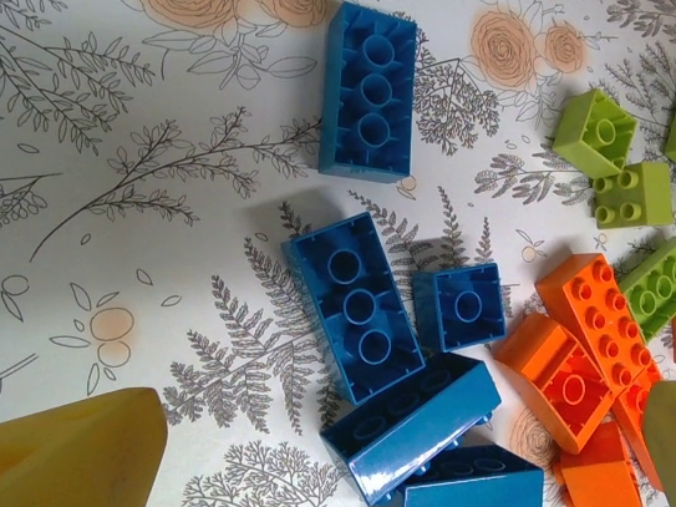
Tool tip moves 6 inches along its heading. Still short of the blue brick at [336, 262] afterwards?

No

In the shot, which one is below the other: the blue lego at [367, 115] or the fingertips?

In the shot, the fingertips are below the blue lego at [367, 115].

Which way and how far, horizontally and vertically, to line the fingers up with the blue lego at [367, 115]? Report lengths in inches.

0.5 inches to the left and 1.2 inches up, then it's aligned.

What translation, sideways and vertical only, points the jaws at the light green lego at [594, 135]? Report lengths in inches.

That's 3.8 inches to the right and 0.4 inches up.

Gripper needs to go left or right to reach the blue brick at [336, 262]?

That's left.

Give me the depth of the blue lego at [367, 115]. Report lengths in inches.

Depth: 7.2 inches.

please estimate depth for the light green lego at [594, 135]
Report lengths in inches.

Depth: 9.4 inches.

